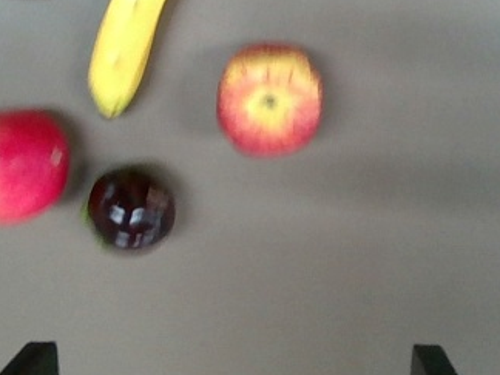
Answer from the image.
Q: Would the NumPy slice img[:, :img.shape[1] // 2] include the dark plum?
A: yes
Q: Which direction word would guide someone correctly about where the dark plum is relative to the apple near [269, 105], right or left?
A: left
